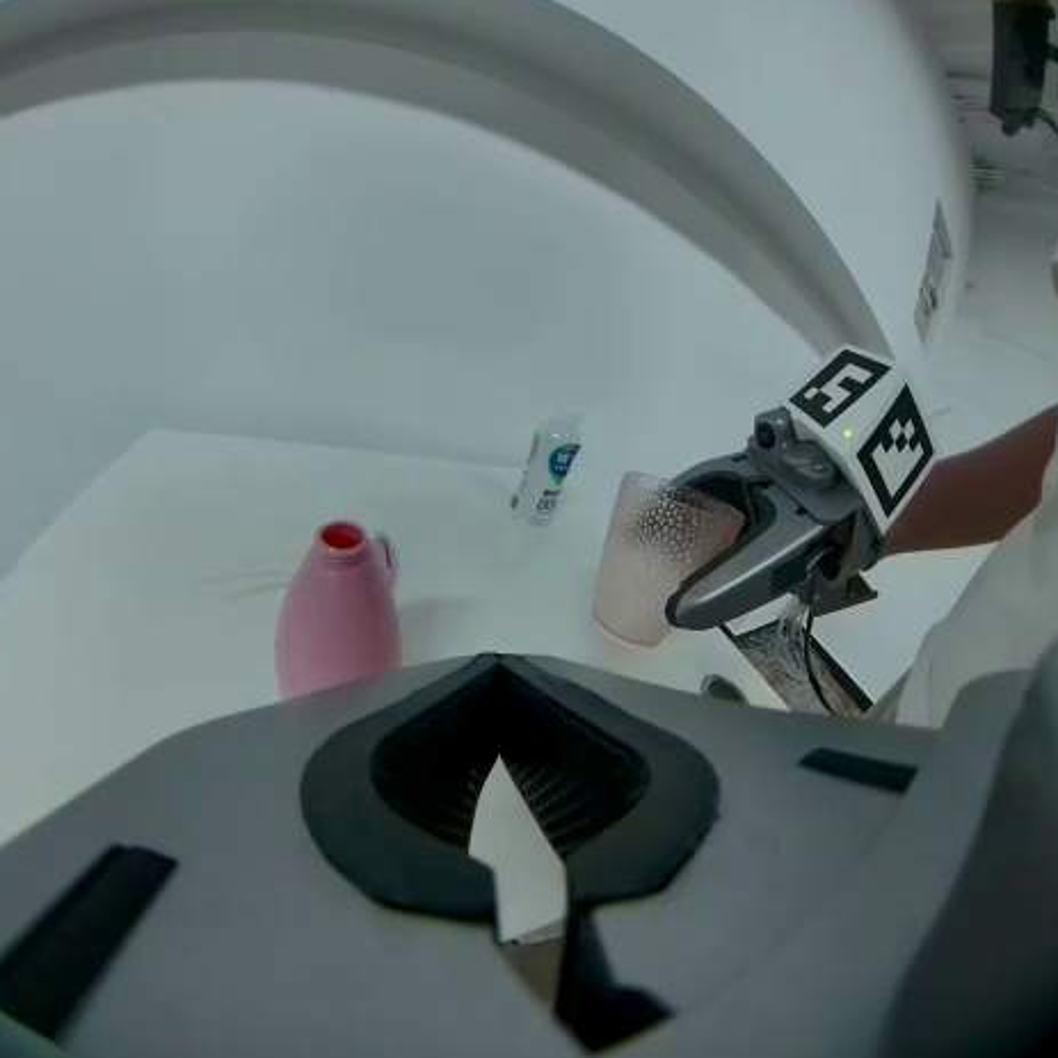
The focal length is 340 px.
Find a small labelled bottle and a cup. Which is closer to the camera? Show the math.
Small labelled bottle: at (556, 442), depth ≈ 45.7 cm
Cup: at (668, 526), depth ≈ 17.4 cm
Compare the depths: 17.4 < 45.7
Closer: cup
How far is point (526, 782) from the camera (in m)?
0.091
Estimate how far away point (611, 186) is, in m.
0.482
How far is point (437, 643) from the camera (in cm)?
29.1
